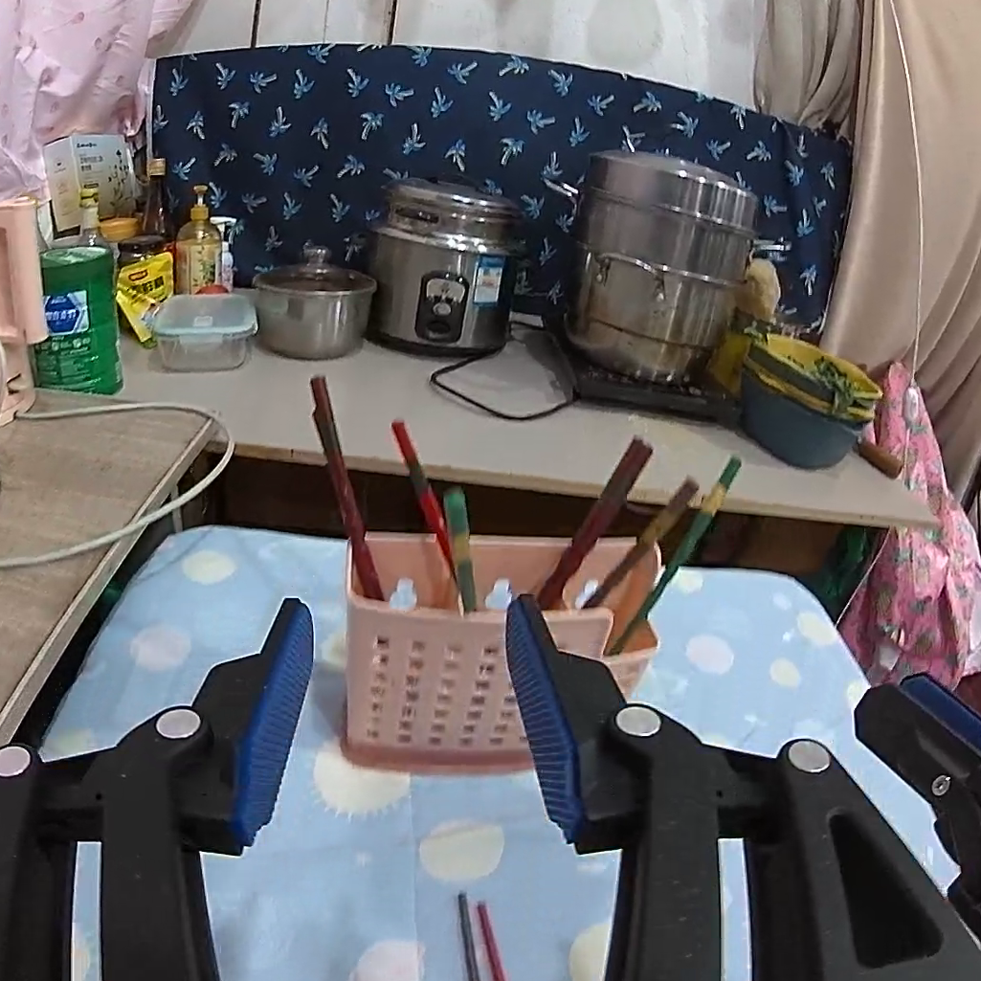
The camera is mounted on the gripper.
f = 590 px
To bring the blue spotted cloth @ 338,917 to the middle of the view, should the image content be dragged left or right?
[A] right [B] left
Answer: A
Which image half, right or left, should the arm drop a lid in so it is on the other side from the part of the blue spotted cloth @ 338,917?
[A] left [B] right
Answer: B
